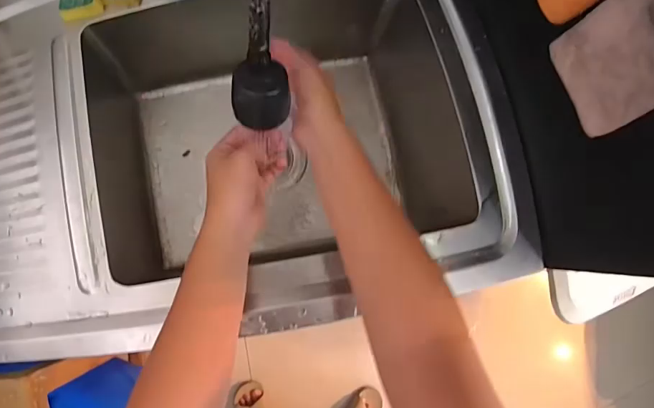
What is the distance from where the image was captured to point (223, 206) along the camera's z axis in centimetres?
35.4

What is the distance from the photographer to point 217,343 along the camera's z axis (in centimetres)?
31.8

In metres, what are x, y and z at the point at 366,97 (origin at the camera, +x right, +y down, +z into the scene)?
(0.071, -0.174, 0.717)

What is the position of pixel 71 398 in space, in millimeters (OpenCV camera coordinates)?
(-363, 292, 526)

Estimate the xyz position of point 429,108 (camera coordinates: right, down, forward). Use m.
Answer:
(0.134, -0.118, 0.539)

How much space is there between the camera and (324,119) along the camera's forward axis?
1.273 ft

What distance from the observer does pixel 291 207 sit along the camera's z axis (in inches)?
27.36

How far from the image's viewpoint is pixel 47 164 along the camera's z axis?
0.405 meters

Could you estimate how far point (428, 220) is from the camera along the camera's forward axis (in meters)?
0.608

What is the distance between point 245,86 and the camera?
0.326 m

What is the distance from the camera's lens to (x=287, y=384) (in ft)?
4.164

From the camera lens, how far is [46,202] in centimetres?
40.1
